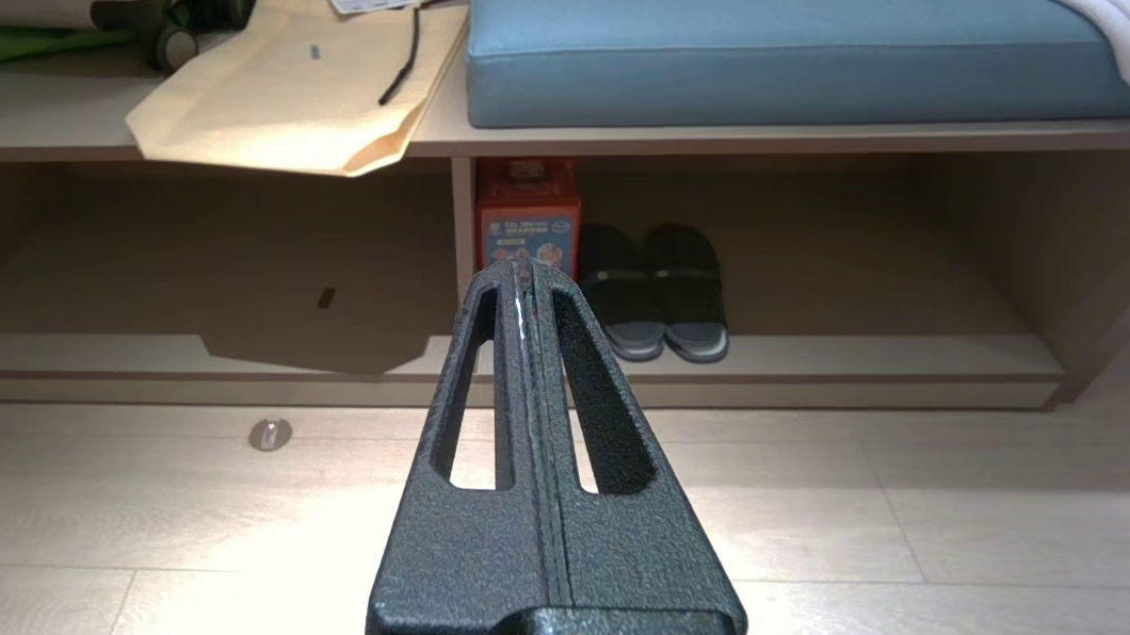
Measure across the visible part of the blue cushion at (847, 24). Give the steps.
Physical size ≈ 58.7 cm
Endpoints: (472, 24), (1092, 24)
Size in the image = 1092 - 472 = 620 px
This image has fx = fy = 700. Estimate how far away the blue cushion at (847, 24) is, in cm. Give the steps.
Distance = focal length × physical size / size in the image = 700 × 58.7 / 620 = 66.3 cm
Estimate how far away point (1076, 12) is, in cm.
66.5
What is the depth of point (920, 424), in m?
0.942
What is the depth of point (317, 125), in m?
0.702
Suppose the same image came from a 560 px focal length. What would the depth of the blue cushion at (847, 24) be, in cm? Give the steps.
Distance = focal length × physical size / size in the image = 560 × 58.7 / 620 = 53.0 cm
